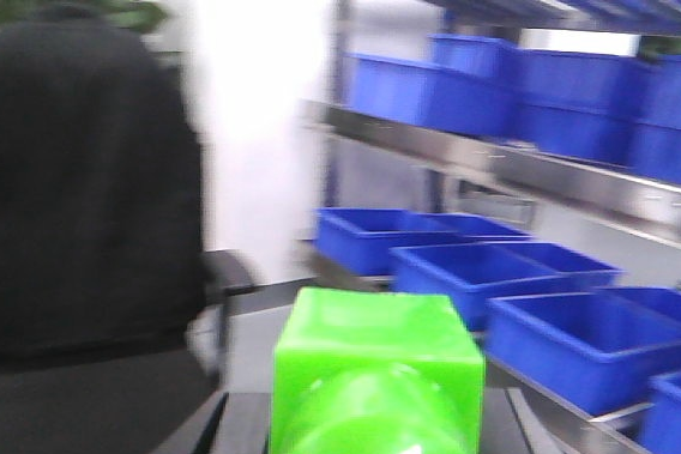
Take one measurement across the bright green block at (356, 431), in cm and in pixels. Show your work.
Real size ~ 3.3 cm
Edge pixels: (270, 431), (480, 431)
Apparent size = 480 - 270 = 210 px
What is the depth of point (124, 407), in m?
1.220
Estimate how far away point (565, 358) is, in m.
1.427
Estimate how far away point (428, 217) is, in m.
2.450
